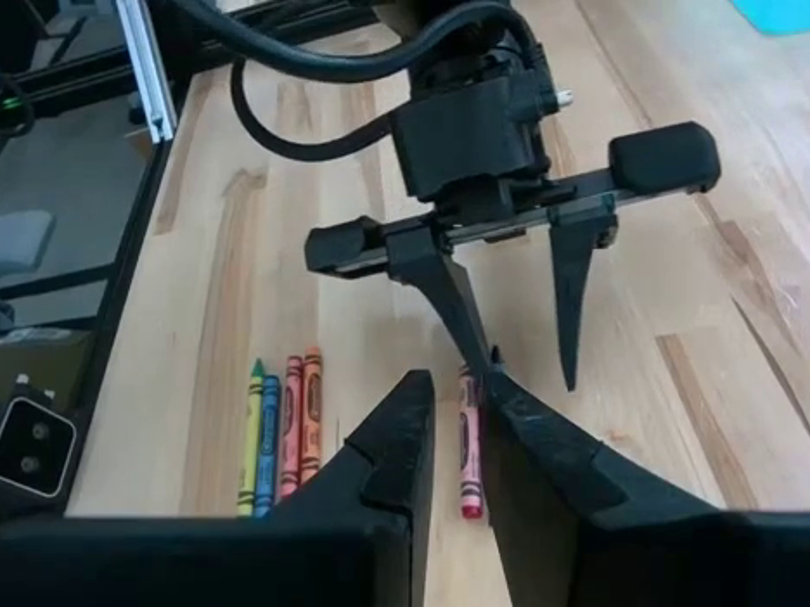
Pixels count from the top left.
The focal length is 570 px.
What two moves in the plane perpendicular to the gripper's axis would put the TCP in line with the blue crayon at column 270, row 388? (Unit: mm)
It's 86 mm left and 94 mm down.

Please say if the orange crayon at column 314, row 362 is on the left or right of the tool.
Left, that's it.

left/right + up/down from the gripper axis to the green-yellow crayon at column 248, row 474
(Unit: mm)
You'd move 90 mm left and 120 mm down.

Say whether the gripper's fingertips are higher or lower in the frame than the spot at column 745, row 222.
The gripper's fingertips are lower in the frame.

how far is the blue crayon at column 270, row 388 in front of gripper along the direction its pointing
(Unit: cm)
Estimated 17.8 cm.

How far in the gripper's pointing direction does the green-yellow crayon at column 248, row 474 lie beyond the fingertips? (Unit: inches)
About 5.4 in.

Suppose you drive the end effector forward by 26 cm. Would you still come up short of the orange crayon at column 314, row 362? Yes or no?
No.

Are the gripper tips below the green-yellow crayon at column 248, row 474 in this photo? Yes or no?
No.

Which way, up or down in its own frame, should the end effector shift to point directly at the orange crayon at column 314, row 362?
Go down.

